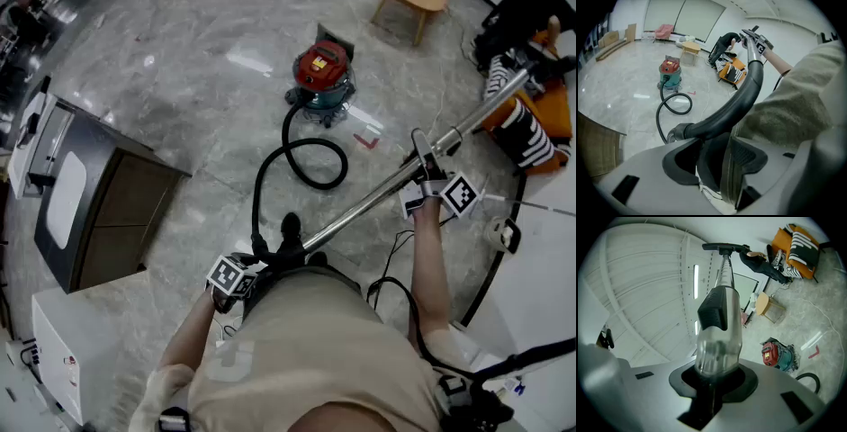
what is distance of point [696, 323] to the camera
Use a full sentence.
The distance between the lens and point [696, 323] is 3.25 metres.
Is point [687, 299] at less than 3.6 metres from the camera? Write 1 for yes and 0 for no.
1
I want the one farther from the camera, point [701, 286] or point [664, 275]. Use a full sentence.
In this photo, of point [701, 286] and point [664, 275], the more distant one is point [701, 286].
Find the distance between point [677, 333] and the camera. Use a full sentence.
Looking through the camera, point [677, 333] is about 2.68 metres away.
